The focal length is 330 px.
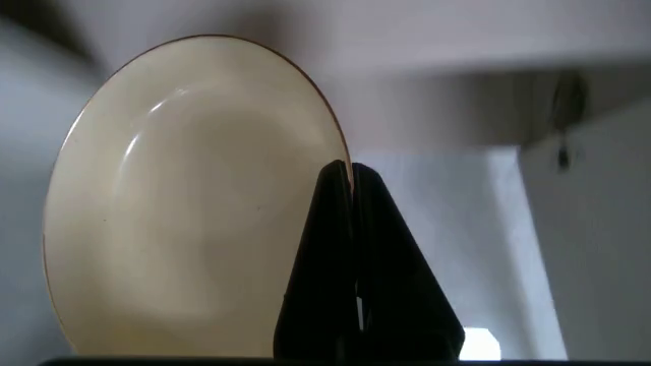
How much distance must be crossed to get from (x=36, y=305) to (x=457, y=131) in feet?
2.761

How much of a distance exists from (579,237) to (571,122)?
131 mm

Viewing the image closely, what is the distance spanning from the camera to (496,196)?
61.2 cm

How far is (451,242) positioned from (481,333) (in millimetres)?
172

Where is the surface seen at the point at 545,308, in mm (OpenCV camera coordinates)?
(395, 224, 581)

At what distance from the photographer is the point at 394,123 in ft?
1.787

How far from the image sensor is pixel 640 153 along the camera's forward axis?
0.880 ft

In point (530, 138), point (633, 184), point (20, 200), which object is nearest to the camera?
point (633, 184)

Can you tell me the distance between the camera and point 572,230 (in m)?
0.385

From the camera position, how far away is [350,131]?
56.0cm

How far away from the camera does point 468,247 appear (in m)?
0.612

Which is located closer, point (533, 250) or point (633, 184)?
point (633, 184)

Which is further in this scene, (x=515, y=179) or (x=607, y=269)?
(x=515, y=179)

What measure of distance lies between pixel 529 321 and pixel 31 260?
0.929 m

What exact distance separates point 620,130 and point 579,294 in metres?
0.220

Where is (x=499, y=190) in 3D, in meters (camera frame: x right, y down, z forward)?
(0.329, 0.015, 0.612)

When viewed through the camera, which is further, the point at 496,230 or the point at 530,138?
the point at 496,230

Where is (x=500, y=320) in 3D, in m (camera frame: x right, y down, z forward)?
(0.322, 0.250, 0.593)

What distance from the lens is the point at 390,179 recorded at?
2.112 ft

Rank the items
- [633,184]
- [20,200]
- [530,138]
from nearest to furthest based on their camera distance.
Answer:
[633,184] < [530,138] < [20,200]

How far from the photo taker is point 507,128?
508 millimetres

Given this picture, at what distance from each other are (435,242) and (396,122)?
243 mm

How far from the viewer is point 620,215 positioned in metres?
0.302
